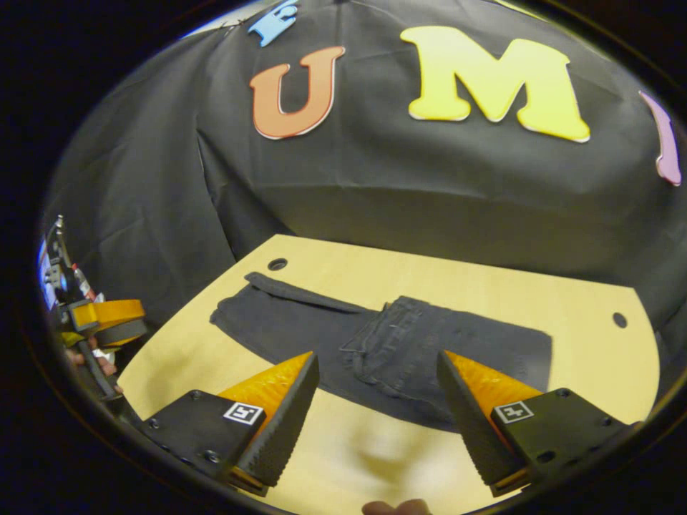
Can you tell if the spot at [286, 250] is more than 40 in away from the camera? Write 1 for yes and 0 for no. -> 0
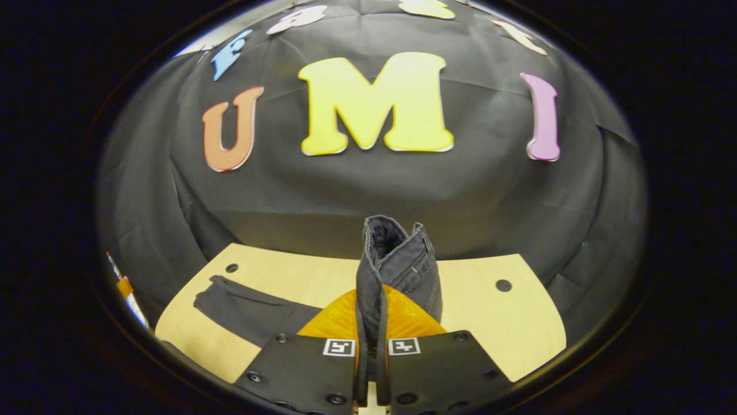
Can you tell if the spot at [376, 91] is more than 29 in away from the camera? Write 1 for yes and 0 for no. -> 0
